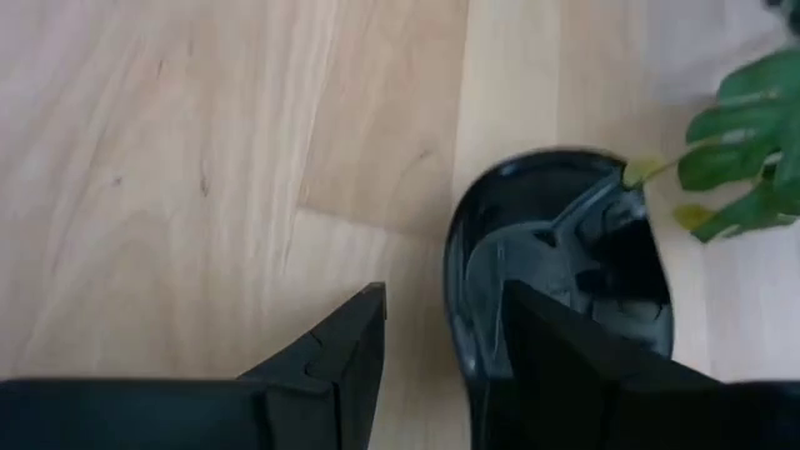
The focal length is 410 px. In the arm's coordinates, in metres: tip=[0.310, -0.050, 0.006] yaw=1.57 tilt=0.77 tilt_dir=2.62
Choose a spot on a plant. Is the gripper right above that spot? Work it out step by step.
Plant: at (738, 163)
Spot straight below the gripper: (440, 297)
Offset right in the image: about 0.104 m
Offset up in the image: about 0.048 m
Image right, in the arm's axes = (cos(yaw), sin(yaw)) = (cos(1.57), sin(1.57)) = (0.001, 1.000)
Image up, in the arm's axes = (-sin(yaw), cos(yaw)) = (-1.000, 0.001)
Move = offset right * image right + offset up * image up = 0.104 * (0.001, 1.000) + 0.048 * (-1.000, 0.001) = (-0.048, 0.104) m
Target = tip + move = (0.310, -0.050) + (-0.048, 0.104) = (0.262, 0.054) m
Length of the move = sqrt((-0.048)^2 + 0.104^2) = 0.115 m
Lined up (within 0.02 m)? 0.115 >= 0.02, so no
